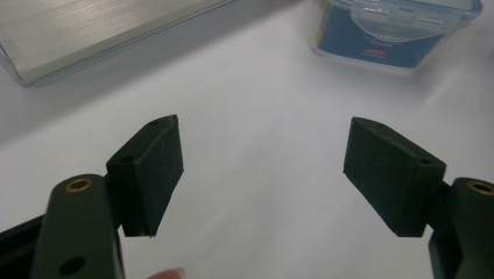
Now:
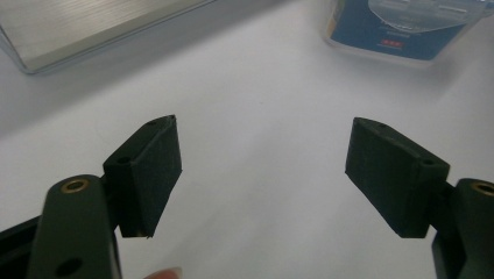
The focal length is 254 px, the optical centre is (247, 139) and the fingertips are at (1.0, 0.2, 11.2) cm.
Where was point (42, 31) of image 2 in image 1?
[38, 44]
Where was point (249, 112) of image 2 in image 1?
[243, 117]
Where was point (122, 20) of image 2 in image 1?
[117, 32]
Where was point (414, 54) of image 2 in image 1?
[397, 62]
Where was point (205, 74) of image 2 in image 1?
[200, 81]
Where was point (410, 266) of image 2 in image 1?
[407, 266]
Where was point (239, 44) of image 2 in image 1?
[231, 53]
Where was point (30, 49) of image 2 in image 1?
[26, 61]
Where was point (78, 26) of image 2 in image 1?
[73, 38]
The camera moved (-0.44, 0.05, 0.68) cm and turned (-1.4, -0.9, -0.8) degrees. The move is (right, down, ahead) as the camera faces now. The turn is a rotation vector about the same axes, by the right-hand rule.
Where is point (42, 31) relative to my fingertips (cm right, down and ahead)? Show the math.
Same point in image 1: (38, 44)
Lens distortion: small
With the camera's turn undone = (38, 44) rotated by (1.4, 0.9, 0.8) degrees = (44, 35)
Shift in y = 35 - 31 = 4 px, too small to triangulate
Depth ≈ 20.1 cm
Right of the camera ≈ -16.4 cm
Down from the camera ≈ -8.7 cm
From the fingertips = (right, down, depth) - fingertips = (-16.4, -8.7, 20.1) - (1.0, 0.2, 11.2) = (-17.4, -8.9, 8.9) cm
Is that point where the fingertips would close? no
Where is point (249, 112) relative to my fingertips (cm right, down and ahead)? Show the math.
Same point in image 1: (243, 117)
Lens distortion: small
With the camera's turn undone = (243, 117) rotated by (1.4, 0.9, 0.8) degrees = (247, 111)
Shift in x = 247 - 249 = -2 px, too small to triangulate
Depth ≈ 20.0 cm
Right of the camera = (x - centre x) · depth / focal length = (249 - 247) · 20.0 / 254 = 0.2 cm
Down from the camera = (y - centre y) · depth / focal length = (112 - 139) · 20.0 / 254 = -2.1 cm
From the fingertips = (right, down, depth) - fingertips = (0.2, -2.1, 20.0) - (1.0, 0.2, 11.2) = (-0.8, -2.3, 8.8) cm
Is that point where the fingertips would close? no
